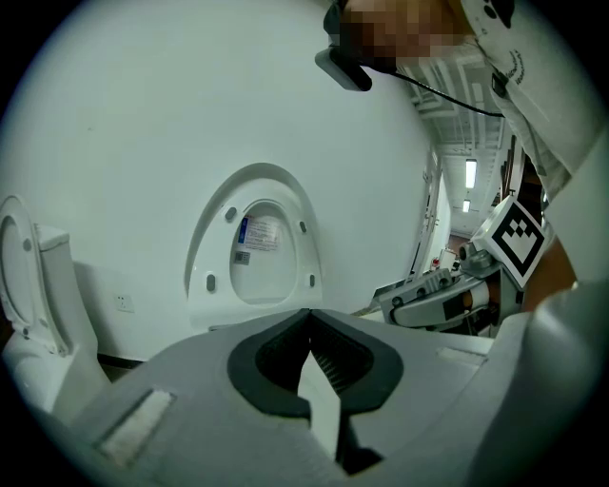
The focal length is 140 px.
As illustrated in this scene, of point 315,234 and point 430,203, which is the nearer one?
point 315,234

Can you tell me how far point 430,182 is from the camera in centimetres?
154.7

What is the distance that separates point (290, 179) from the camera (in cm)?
47.5

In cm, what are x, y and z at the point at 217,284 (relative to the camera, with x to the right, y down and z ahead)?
(-20.9, 10.5, 30.3)

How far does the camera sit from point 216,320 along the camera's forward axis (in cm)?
29.7

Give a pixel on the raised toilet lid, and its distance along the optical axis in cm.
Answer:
(254, 248), 43.9 cm

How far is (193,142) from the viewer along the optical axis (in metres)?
0.328

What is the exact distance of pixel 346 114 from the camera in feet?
1.963

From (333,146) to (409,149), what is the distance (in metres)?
1.066

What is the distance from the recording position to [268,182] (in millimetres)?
453

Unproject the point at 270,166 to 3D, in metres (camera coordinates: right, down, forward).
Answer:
(-0.110, -0.238, 0.424)

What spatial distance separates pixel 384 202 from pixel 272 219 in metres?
0.888

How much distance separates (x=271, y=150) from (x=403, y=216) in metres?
1.328

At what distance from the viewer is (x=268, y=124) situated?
0.435 meters

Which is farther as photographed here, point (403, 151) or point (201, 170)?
point (403, 151)

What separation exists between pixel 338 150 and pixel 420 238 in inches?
71.16

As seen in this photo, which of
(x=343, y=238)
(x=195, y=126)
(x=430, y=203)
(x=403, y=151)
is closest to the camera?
(x=195, y=126)

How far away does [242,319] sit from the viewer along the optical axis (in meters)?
0.335
